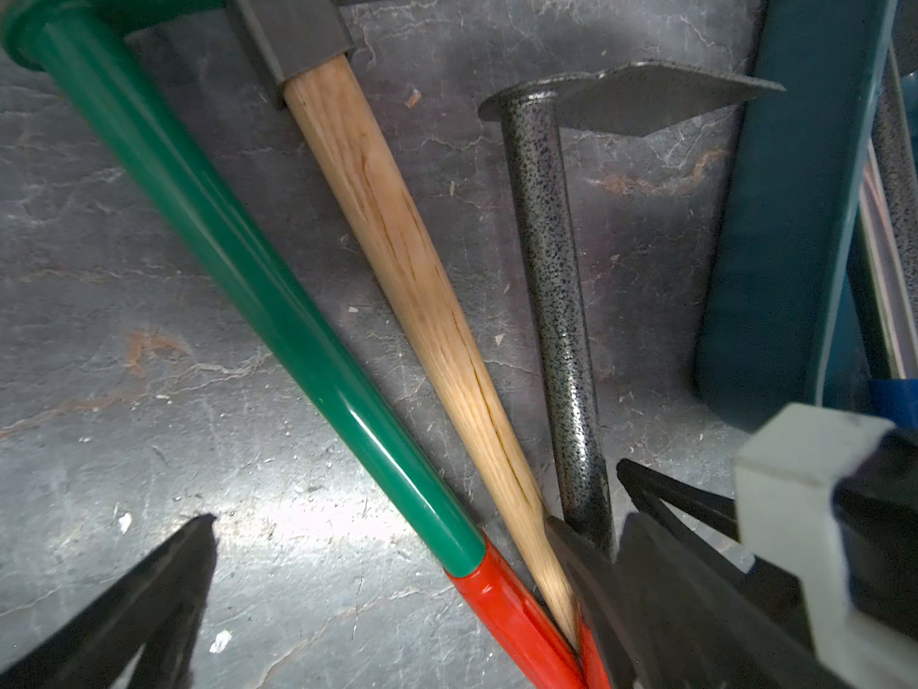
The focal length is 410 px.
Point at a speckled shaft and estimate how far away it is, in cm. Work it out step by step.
Pixel: (529, 116)
Endpoints: (535, 328), (585, 321)
Size in the image = √((585 − 535)² + (328 − 321)²) = 50 px
Physical size ≈ 2.0 cm
Depth = focal length × physical size ÷ size in the image = 410 × 2.0 ÷ 50 = 16.4 cm
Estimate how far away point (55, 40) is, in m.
0.11
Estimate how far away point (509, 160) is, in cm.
16.5
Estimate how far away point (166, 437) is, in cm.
14.6
